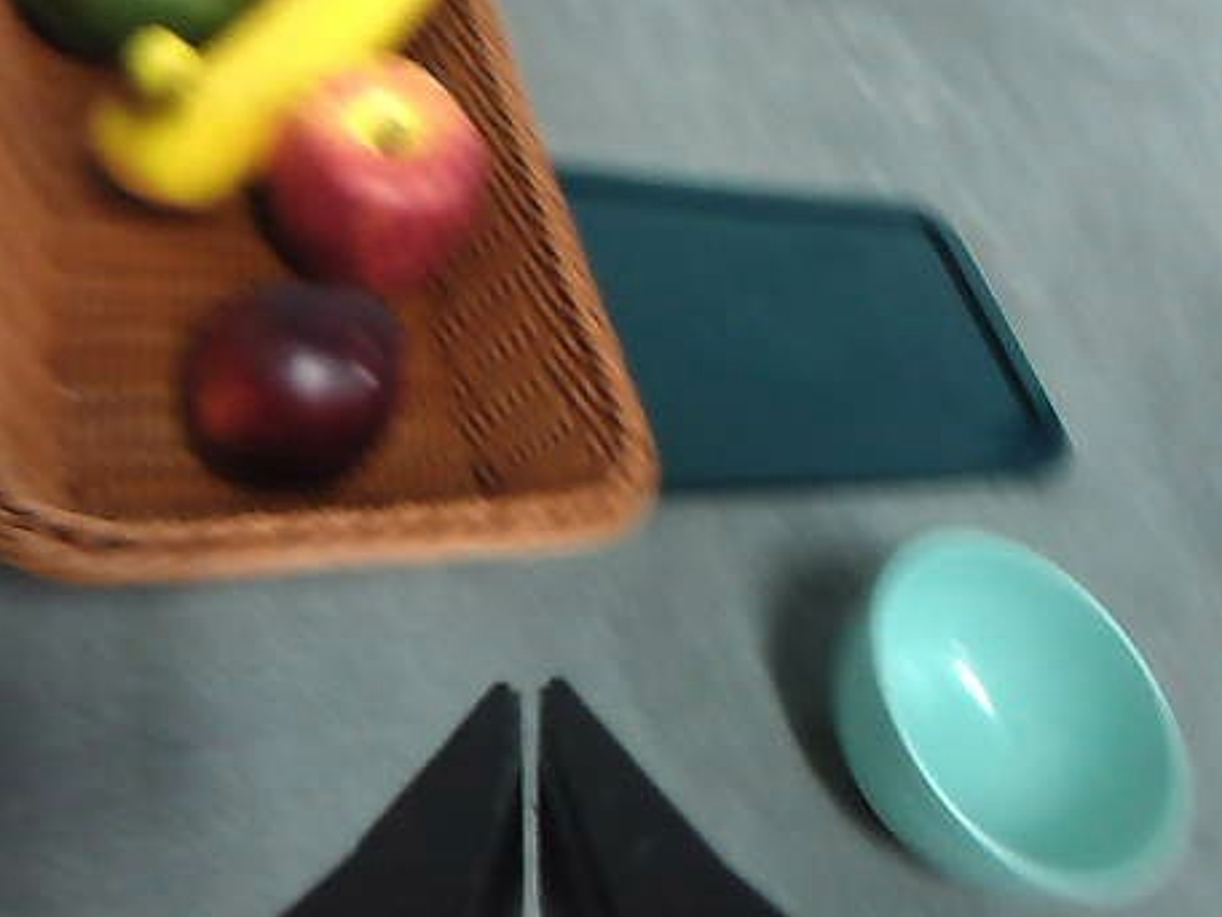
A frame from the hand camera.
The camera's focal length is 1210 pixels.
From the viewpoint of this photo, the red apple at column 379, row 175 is 379 mm away.
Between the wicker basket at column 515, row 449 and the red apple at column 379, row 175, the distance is 97 mm.
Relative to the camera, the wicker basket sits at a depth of 396 mm.
